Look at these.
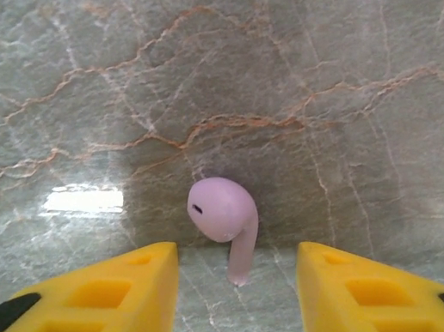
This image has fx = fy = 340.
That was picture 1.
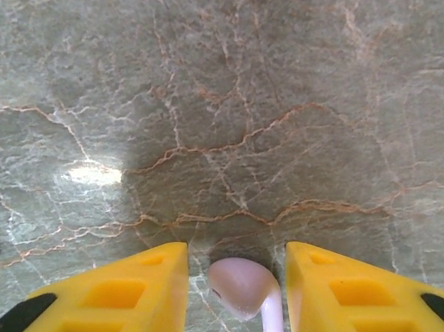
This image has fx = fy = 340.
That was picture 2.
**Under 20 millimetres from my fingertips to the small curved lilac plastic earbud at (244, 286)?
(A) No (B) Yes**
B

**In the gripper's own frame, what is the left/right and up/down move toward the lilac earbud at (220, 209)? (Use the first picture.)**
left 4 millimetres / up 19 millimetres

